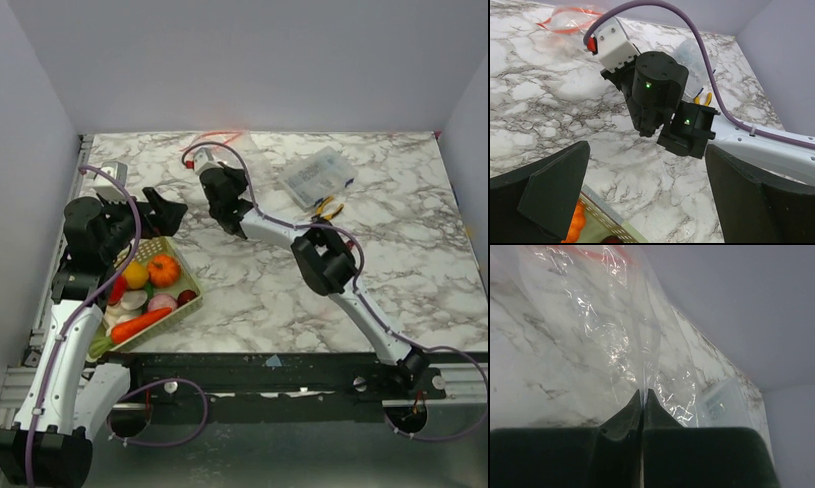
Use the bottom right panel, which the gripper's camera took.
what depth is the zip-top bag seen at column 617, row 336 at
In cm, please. 23.9
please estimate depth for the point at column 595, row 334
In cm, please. 21.4
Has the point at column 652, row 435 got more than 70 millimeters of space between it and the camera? No.
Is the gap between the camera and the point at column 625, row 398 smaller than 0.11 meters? No.
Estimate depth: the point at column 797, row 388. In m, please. 0.647
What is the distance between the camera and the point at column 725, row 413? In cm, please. 36.4
